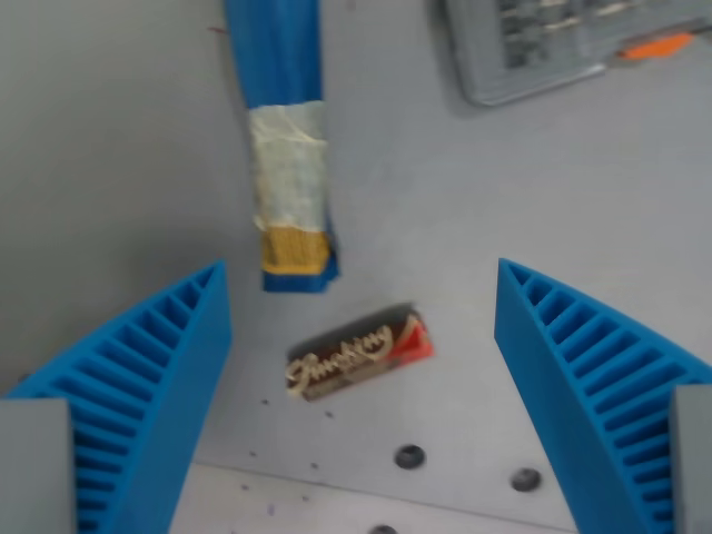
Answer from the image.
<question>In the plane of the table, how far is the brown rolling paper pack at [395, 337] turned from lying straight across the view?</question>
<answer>about 23°</answer>
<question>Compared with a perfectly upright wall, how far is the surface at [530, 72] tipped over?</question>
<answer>about 80°</answer>
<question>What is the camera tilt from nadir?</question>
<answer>about 24°</answer>
